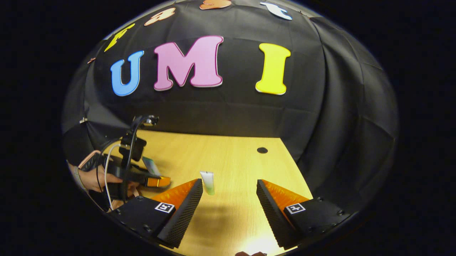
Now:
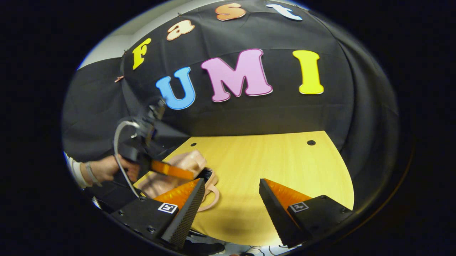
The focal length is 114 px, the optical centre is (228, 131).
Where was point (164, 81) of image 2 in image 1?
[117, 65]
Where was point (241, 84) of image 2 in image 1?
[187, 72]
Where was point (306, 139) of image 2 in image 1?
[256, 146]
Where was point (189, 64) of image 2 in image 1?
[145, 48]
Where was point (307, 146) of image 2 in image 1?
[257, 153]
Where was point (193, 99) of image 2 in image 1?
[137, 86]
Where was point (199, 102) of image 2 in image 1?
[142, 89]
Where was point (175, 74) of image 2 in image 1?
[129, 58]
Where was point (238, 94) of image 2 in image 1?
[181, 83]
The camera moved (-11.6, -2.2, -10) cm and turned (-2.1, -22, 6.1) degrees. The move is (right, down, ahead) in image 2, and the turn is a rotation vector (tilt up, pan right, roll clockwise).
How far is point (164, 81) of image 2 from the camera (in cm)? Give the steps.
Match in image 1: (117, 65)
Lens distortion: too large to triangulate
Estimated depth ≈ 63.6 cm
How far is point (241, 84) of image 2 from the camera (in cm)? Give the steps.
Match in image 1: (187, 72)
Lens distortion: too large to triangulate
Estimated depth ≈ 56.2 cm
